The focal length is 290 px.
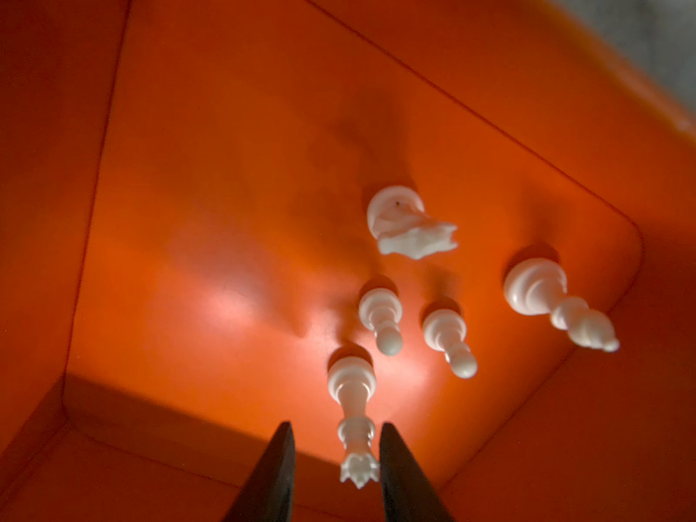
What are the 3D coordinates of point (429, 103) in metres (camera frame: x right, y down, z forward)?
(0.024, -0.043, 0.088)

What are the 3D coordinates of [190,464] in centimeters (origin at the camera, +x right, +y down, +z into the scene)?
(-7.7, 9.2, 13.7)

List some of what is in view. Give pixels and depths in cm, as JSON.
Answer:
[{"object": "upright white queen", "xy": [353, 396], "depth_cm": 10.8}, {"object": "knight", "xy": [407, 227], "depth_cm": 7.4}, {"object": "bishop", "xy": [557, 303], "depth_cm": 9.4}]

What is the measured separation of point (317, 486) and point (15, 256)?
0.15m

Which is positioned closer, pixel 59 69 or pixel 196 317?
pixel 59 69

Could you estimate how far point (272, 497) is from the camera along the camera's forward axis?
2.46 inches

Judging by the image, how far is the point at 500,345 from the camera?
0.12 m

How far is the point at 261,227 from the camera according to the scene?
0.10 metres

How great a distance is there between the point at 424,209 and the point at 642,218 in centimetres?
6.6

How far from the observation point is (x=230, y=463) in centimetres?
13.8

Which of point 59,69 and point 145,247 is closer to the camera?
point 59,69

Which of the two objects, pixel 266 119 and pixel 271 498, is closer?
pixel 271 498

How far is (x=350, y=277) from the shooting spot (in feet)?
0.35

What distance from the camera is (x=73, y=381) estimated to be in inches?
4.56

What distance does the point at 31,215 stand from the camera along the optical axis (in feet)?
0.23

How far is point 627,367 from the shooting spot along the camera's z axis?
0.10m

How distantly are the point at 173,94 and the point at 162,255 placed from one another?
0.05 metres

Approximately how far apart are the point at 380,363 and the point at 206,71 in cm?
11.1
